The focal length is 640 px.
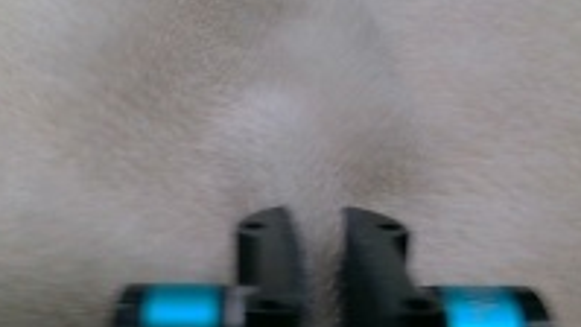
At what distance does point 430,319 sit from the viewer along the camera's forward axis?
0.256 feet

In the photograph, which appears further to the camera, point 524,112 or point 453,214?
point 524,112

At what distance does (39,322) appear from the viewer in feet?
0.312

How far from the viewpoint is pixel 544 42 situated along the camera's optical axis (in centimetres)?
16.6

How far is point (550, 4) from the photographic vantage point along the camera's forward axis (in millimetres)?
173

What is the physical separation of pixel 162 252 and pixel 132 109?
38 millimetres

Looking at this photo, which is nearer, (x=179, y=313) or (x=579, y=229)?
(x=179, y=313)

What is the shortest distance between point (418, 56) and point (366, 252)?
81mm

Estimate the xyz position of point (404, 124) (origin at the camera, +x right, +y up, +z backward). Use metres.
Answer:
(0.024, 0.008, -0.140)

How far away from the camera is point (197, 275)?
10.4 centimetres

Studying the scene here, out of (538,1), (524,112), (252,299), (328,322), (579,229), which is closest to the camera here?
(252,299)

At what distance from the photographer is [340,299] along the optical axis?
10.5cm

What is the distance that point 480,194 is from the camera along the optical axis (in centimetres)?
12.9

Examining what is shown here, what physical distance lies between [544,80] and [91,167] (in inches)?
4.19

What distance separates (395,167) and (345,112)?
1.6 cm

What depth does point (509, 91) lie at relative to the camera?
15.3 centimetres

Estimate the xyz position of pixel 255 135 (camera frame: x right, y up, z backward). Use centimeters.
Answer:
(-0.7, 0.5, -12.7)

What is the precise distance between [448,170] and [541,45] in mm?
53

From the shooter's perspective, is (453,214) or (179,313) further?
(453,214)

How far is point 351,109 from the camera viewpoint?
0.450 ft

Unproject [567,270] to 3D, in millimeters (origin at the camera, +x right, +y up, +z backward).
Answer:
(51, -20, -118)

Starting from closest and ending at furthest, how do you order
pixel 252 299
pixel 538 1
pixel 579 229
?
pixel 252 299
pixel 579 229
pixel 538 1
